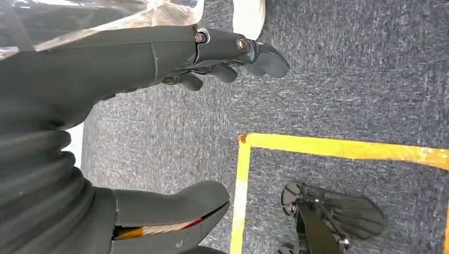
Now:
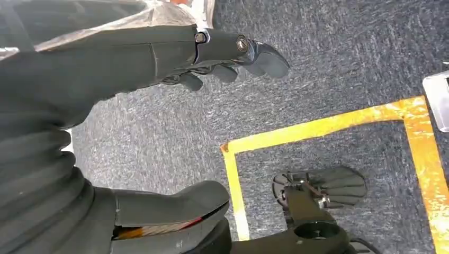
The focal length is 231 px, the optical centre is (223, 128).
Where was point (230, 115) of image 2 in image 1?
[257, 106]
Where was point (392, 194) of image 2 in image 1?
[408, 242]
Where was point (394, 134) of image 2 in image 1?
[435, 183]
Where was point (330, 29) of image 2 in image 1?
[403, 45]
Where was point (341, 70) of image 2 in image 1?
[398, 95]
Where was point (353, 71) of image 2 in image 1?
[412, 101]
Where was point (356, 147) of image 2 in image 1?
[385, 183]
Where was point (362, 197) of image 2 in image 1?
[376, 235]
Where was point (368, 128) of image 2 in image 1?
[407, 168]
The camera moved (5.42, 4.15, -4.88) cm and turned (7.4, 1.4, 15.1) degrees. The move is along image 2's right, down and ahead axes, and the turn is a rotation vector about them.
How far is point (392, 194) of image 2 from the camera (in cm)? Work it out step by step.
In image 1: (408, 242)
Lens distortion: small
Corrected for the turn = (408, 242) rotated by (-7.4, -1.4, -15.1) degrees = (438, 223)
Parallax in x = 438 − 392 = 46 px
Pixels from centre = 438 − 223 = 215 px
Depth = (focal length × move right − pixels from centre × move ahead) / parallax = (231 × 5.42 − 215 × (-4.88)) / 46 = (1252.02 − (-1049.2)) / 46 = 2301.22 / 46 = 50.0 cm
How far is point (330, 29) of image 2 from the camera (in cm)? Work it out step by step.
In image 1: (403, 45)
Lens distortion: small
Corrected for the turn = (403, 45) rotated by (-7.4, -1.4, -15.1) degrees = (364, 38)
Parallax in x = 364 − 330 = 34 px
Pixels from centre = 364 − 223 = 141 px
Depth = (focal length × move right − pixels from centre × move ahead) / parallax = (231 × 5.42 − 141 × (-4.88)) / 34 = (1252.02 − (-688.08)) / 34 = 1940.1 / 34 = 57.1 cm
